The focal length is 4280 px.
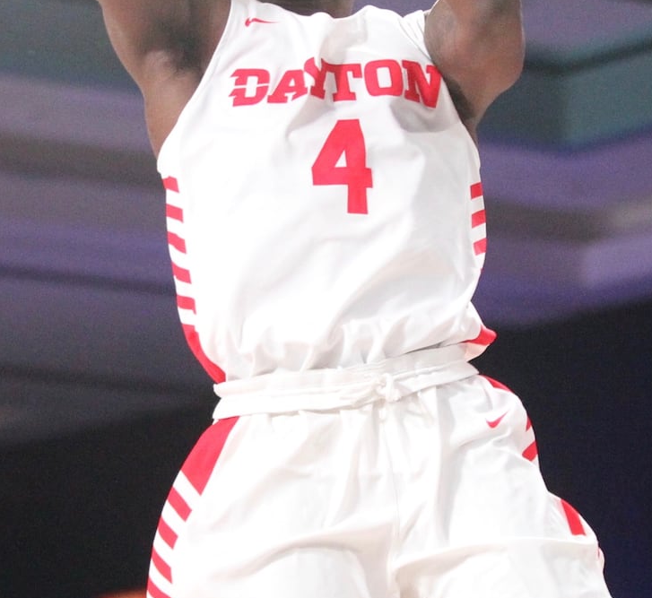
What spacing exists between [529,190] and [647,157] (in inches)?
43.2

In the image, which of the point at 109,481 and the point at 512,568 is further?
the point at 109,481

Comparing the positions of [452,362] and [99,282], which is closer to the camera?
[452,362]

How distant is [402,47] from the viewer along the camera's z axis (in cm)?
661

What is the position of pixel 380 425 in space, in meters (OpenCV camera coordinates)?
(0.08, 0.18, 6.15)

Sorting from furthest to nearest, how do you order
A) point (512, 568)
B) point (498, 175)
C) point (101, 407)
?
point (101, 407) > point (498, 175) > point (512, 568)

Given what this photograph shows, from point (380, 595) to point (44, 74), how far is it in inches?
620

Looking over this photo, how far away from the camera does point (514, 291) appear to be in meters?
27.4

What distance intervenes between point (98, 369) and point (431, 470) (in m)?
25.2

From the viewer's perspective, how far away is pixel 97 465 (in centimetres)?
3366

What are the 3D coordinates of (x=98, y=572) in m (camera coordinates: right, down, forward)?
(-1.79, 2.15, 33.55)

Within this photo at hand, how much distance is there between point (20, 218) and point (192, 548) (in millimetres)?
18805

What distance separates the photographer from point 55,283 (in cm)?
2720

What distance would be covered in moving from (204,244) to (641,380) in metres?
20.9

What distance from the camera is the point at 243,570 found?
238 inches

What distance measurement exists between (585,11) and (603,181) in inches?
131

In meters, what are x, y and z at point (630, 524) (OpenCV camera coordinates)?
(1.90, 1.40, 26.79)

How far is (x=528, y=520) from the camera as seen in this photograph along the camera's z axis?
19.7 feet

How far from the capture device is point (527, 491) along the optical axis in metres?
6.06

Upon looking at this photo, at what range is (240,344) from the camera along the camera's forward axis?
20.7ft

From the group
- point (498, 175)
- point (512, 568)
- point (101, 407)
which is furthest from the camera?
point (101, 407)

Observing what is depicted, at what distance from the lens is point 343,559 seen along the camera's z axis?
6031 mm

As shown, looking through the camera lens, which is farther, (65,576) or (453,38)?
(65,576)
